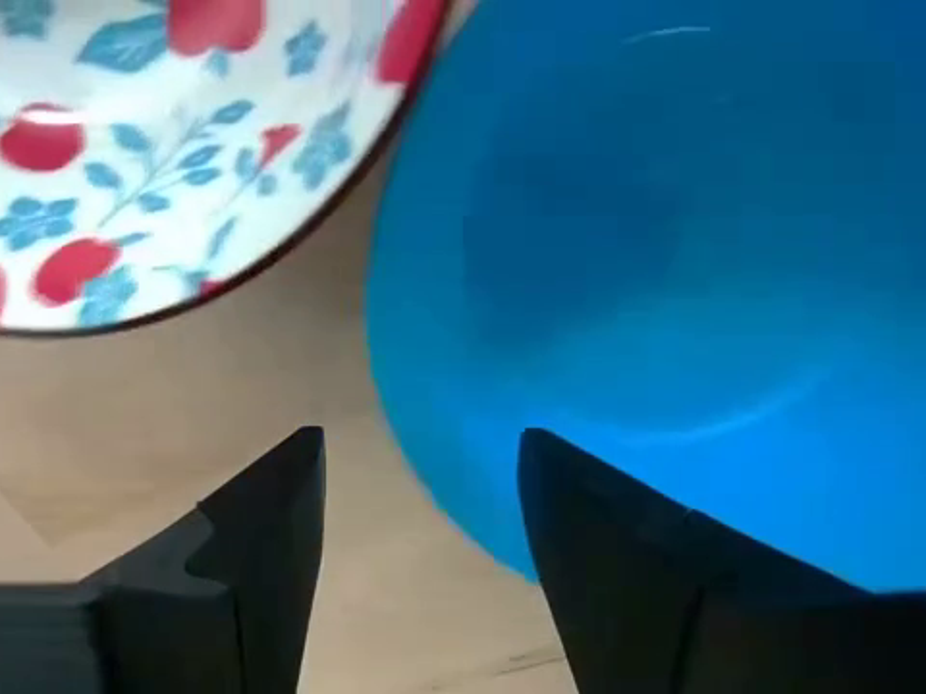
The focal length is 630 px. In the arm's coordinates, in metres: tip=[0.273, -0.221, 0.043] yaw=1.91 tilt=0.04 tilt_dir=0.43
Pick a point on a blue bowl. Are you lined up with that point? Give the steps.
Blue bowl: pixel (681, 259)
Spot straight below the gripper: (424, 407)
Gap right in the image ≈ 0.057 m
Gap up in the image ≈ 0.027 m
Image right, in the arm's axes = (cos(yaw), sin(yaw)) = (cos(1.91), sin(1.91)) = (-0.333, 0.943)
Image up, in the arm's axes = (-sin(yaw), cos(yaw)) = (-0.943, -0.333)
Move = gap right × image right + gap up × image up = 0.057 × (-0.333, 0.943) + 0.027 × (-0.943, -0.333) = (-0.044, 0.045) m
Goal = tip + move = (0.273, -0.221) + (-0.044, 0.045) = (0.229, -0.176) m
Length of the move = √((-0.044)² + 0.045²) = 0.063 m
Lined up (within 0.02 m)? 0.063 ≥ 0.02, so no
